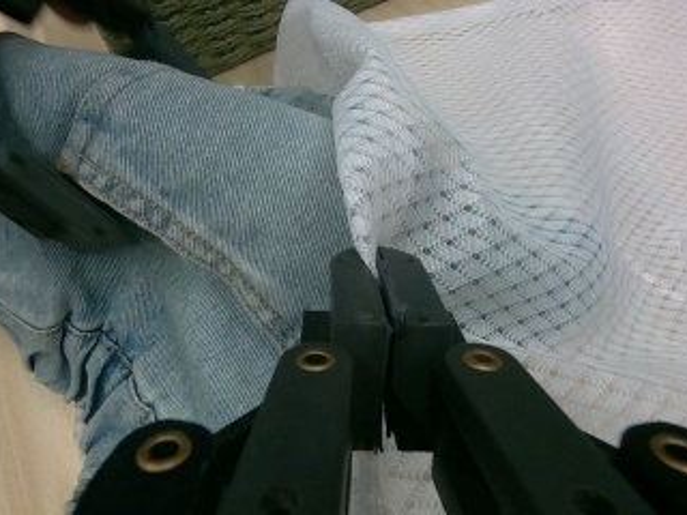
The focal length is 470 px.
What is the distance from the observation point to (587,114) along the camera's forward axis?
0.272 m

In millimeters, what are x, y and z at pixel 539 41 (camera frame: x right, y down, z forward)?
(124, -137, 297)

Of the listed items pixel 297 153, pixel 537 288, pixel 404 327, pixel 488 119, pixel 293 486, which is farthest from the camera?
pixel 488 119

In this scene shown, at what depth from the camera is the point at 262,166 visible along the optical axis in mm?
127

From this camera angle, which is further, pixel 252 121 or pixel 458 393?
pixel 252 121

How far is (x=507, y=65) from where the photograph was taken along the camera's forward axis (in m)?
0.288

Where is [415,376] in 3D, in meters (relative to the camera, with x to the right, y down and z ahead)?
(0.012, 0.020, 0.078)

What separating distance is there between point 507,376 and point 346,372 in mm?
23

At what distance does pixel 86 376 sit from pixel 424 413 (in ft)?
0.487

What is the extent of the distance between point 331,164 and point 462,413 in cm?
8.1

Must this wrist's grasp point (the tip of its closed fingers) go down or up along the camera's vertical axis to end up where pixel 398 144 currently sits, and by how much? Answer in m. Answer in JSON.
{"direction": "up", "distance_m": 0.037}

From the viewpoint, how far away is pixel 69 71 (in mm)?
140

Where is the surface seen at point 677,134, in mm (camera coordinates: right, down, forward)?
(196, -73, 278)

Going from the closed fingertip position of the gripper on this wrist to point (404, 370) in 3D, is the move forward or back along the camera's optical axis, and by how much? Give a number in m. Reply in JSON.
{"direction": "back", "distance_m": 0.035}

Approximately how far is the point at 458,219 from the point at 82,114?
0.118 meters

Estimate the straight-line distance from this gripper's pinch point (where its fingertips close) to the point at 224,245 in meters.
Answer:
0.044

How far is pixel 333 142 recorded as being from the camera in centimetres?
13.0

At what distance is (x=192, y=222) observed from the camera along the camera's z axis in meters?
0.129

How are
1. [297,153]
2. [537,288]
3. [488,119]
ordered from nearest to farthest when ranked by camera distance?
[297,153] < [537,288] < [488,119]

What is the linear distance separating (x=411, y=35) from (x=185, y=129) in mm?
220

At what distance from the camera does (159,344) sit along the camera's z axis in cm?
17.4

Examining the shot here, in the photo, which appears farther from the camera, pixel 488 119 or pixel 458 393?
pixel 488 119

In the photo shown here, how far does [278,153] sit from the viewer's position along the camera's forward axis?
0.127 m

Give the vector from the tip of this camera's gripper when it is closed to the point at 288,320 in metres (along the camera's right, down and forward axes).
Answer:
(-0.021, 0.011, 0.018)

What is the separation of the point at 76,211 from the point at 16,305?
0.062 m

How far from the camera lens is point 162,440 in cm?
5.7

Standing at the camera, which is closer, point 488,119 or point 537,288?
point 537,288
